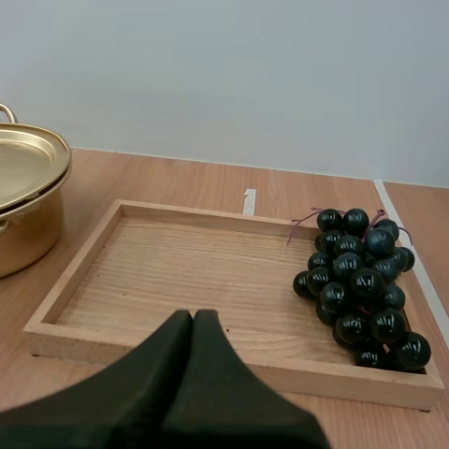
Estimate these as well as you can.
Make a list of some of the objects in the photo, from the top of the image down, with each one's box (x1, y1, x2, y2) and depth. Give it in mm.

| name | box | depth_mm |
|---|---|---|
| wooden tray | [24, 200, 443, 410] | 306 |
| black grape bunch | [293, 209, 431, 373] | 241 |

